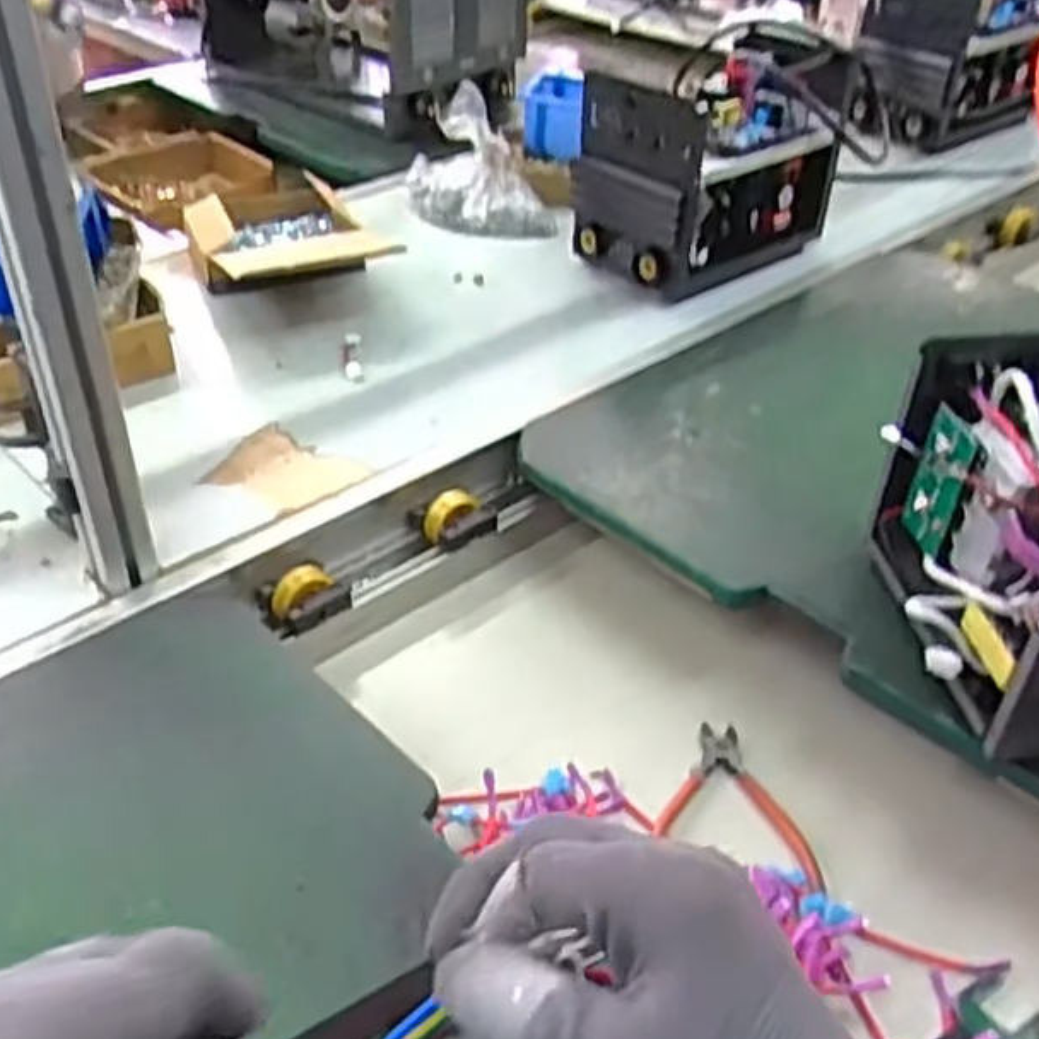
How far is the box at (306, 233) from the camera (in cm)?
114.5
